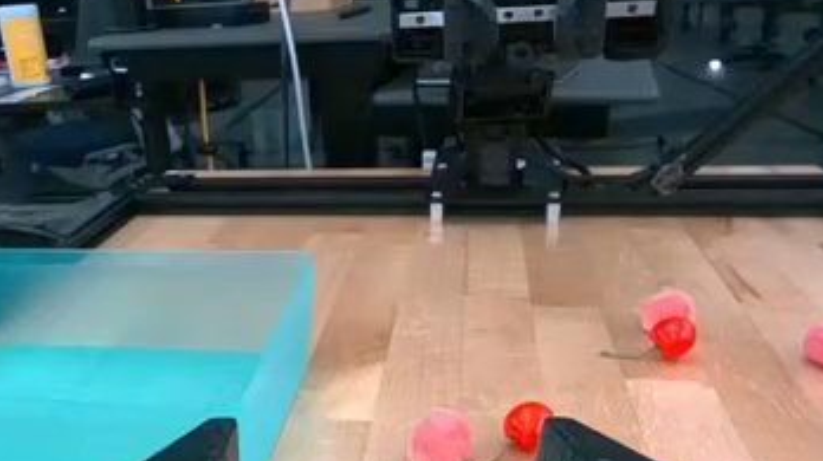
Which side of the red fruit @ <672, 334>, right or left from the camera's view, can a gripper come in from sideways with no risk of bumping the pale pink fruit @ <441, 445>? Right
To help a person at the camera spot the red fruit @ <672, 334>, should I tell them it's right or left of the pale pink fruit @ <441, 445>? Right
